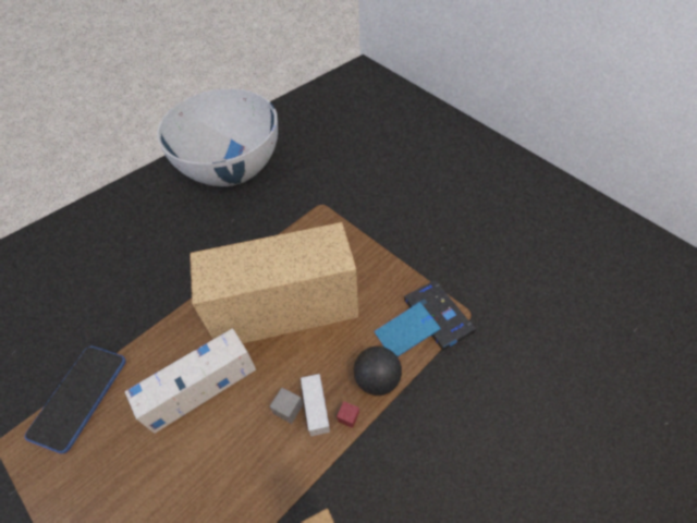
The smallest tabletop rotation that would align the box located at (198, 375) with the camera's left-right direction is 35°.
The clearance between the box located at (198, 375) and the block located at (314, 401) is 2.9 in.
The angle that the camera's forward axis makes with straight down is 36°.
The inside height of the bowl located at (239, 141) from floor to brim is 4.3 in.
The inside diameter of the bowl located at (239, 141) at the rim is 8.3 in.
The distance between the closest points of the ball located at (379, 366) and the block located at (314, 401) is 1.8 in.
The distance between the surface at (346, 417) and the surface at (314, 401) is 1.9 in.
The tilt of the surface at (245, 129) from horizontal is 53°.
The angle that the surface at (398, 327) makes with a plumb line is 80°.
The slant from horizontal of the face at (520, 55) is 90°.
